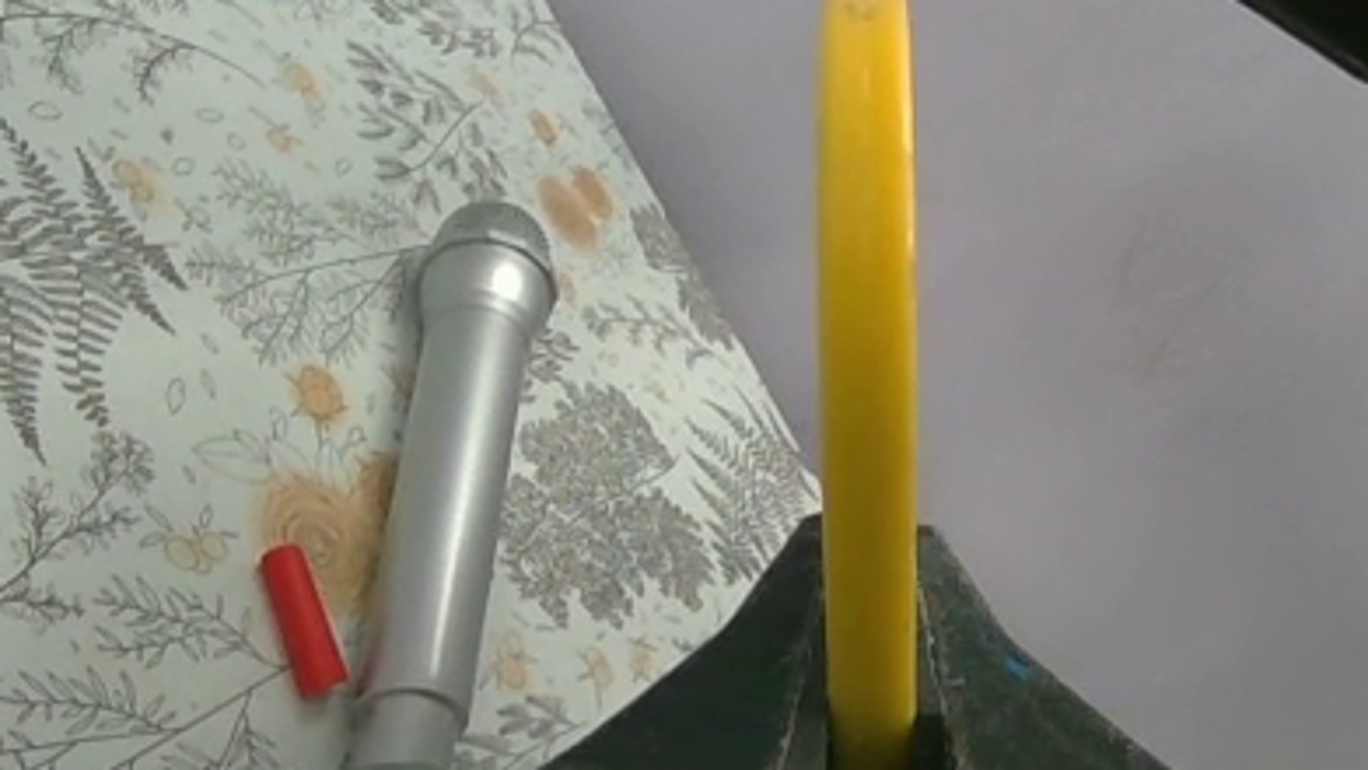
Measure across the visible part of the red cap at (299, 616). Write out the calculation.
Actual span ≈ 4.3 cm
Endpoints: (275, 547), (326, 692)
Span in the image = √((326 − 275)² + (692 − 547)²) = 154 px
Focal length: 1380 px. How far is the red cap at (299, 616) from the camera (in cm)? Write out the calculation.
Depth = focal length × actual span / span in the image = 1380 × 4.3 / 154 = 38.5 cm
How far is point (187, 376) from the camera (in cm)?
38.2
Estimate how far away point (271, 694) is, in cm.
35.1
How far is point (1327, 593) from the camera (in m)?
0.719
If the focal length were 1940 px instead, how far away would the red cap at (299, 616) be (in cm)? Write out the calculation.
Depth = focal length × actual span / span in the image = 1940 × 4.3 / 154 = 54.2 cm
